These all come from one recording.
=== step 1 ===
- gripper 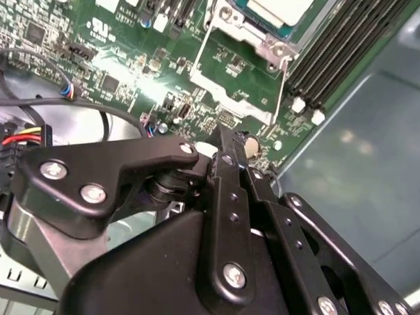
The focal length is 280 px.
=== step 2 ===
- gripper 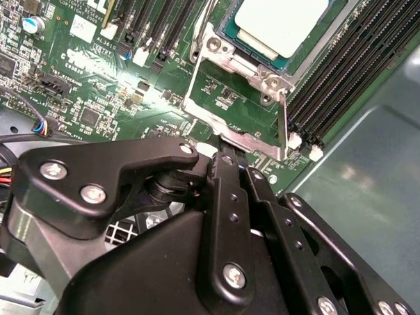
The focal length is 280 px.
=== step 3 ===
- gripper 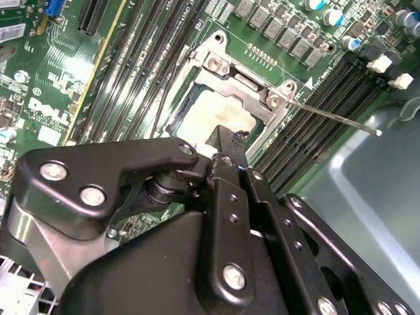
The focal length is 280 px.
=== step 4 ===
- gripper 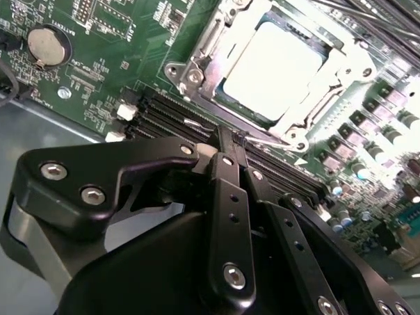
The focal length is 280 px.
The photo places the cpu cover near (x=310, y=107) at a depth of 16.1 cm.
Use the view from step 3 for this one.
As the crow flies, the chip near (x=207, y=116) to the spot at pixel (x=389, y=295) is 13.1 cm.
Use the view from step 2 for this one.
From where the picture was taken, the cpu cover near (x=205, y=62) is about 17.7 cm away.
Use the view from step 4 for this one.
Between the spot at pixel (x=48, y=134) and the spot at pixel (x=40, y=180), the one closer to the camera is the spot at pixel (x=40, y=180).
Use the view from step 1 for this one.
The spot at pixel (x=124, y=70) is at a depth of 20.5 cm.
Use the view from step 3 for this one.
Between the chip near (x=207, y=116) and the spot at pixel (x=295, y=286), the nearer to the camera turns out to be the spot at pixel (x=295, y=286).
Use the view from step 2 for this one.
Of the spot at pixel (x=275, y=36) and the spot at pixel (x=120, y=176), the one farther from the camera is the spot at pixel (x=275, y=36).
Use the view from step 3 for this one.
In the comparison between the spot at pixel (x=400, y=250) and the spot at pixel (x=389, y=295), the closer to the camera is the spot at pixel (x=389, y=295).
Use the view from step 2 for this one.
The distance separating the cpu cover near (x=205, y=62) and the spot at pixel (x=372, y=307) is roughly 15.1 cm.
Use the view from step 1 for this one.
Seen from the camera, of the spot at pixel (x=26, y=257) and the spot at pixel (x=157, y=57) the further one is the spot at pixel (x=157, y=57).
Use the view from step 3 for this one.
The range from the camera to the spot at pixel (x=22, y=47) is 15.9 cm.
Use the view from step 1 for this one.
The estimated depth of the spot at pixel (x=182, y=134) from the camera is 23.5 cm.
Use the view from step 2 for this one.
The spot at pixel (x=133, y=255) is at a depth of 6.3 cm.
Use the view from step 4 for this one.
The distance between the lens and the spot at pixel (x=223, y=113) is 17.0 cm.
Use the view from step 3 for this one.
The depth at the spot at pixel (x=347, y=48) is 16.5 cm.
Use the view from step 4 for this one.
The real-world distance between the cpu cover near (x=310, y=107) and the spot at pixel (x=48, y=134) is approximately 15.9 cm.
